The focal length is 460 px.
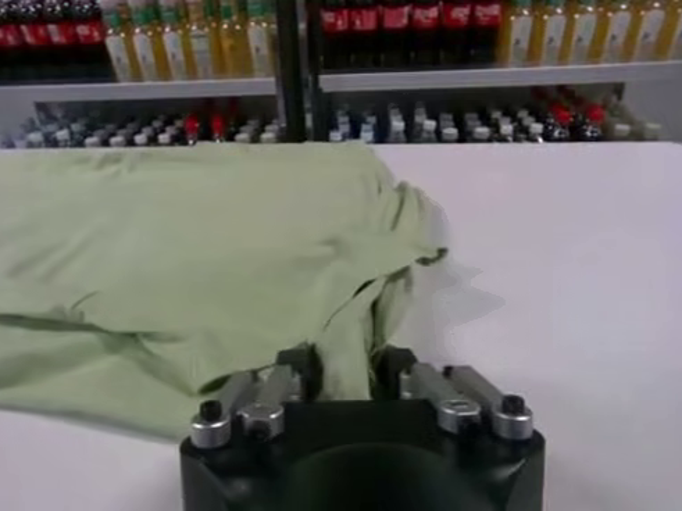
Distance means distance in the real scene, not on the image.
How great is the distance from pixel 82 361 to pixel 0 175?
335 mm

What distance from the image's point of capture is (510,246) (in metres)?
0.327

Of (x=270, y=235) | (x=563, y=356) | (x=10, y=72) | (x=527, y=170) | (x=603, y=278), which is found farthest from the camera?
(x=10, y=72)

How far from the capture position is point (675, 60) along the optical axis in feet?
3.667

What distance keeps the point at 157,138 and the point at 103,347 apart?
4.035ft

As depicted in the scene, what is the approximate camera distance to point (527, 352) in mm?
240

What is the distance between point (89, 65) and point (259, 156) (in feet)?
3.420

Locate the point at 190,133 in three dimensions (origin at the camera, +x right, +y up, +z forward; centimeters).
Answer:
(-42.3, 34.1, 129.0)

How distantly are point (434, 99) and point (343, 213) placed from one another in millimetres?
1160

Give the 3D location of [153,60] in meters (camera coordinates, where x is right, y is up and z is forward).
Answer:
(-0.493, 0.512, 1.203)

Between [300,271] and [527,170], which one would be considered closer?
[300,271]

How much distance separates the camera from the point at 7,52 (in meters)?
1.217

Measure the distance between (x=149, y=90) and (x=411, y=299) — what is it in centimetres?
117.5

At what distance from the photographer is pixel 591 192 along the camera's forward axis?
38.7 cm

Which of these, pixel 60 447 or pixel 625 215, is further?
pixel 625 215

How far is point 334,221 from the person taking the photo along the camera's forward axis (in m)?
0.359

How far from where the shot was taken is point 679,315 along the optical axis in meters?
0.256

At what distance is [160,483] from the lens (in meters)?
0.189

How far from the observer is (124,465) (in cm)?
20.5

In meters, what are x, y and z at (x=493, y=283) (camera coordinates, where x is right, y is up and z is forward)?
(0.096, -0.018, 0.290)

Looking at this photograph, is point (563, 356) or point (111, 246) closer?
point (563, 356)

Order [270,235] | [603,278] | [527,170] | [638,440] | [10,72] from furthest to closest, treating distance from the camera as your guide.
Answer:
[10,72]
[527,170]
[270,235]
[603,278]
[638,440]

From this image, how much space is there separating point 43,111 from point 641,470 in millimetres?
1866
